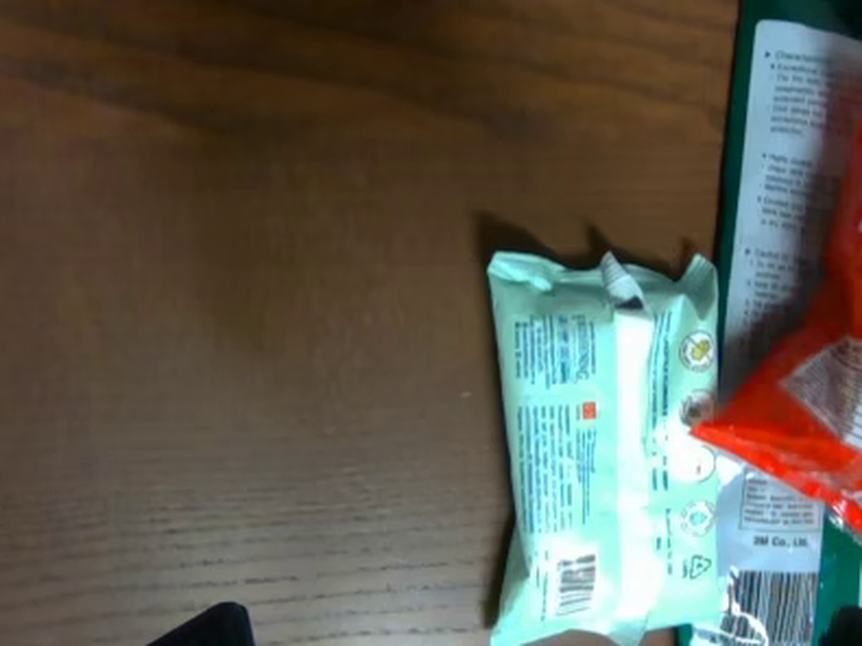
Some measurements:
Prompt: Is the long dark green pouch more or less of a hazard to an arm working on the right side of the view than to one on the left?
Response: more

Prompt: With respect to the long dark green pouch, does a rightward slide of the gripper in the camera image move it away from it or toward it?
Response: toward it

